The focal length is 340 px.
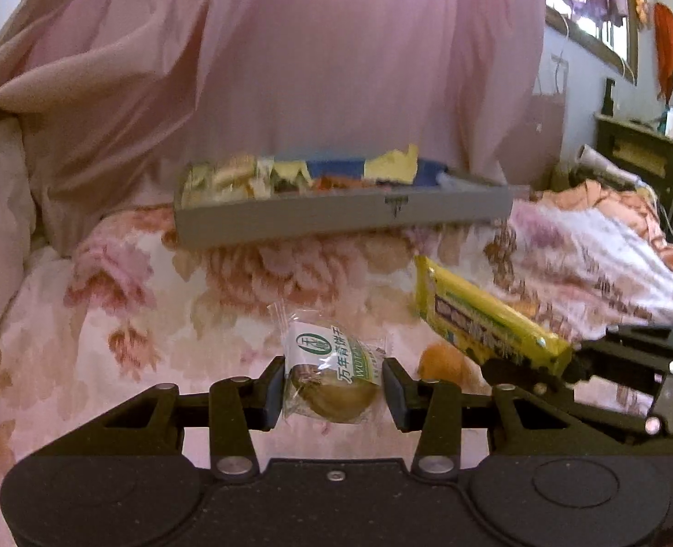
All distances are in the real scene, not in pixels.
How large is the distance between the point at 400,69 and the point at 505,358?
1.833ft

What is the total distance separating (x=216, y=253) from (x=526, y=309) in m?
0.328

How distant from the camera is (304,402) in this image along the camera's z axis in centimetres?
13.0

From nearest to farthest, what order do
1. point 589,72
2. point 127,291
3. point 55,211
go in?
1. point 127,291
2. point 55,211
3. point 589,72

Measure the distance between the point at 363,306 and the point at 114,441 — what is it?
26.9 cm

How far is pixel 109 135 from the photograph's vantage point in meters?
0.341

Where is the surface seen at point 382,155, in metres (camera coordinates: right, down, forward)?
(0.077, -0.197, 0.546)

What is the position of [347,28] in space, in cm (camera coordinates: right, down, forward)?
(2.0, -41.7, 47.5)

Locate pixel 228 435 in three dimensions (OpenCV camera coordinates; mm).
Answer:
(-25, 37, 69)

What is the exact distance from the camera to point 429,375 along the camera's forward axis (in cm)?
23.7

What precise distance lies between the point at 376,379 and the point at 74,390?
0.233m

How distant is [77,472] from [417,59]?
0.697 m

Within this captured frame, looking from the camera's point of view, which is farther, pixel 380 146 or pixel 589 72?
pixel 589 72

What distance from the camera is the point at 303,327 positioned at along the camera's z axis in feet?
0.486

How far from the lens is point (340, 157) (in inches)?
21.26

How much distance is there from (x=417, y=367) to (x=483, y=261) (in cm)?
19.2

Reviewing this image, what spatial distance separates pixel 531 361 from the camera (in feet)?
0.501

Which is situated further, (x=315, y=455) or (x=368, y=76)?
(x=368, y=76)

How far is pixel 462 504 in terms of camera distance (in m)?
0.047

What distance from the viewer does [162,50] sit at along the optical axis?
1.084 feet

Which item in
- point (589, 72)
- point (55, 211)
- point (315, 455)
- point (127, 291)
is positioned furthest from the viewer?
point (589, 72)

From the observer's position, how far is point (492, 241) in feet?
1.232

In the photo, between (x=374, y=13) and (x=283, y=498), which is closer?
(x=283, y=498)
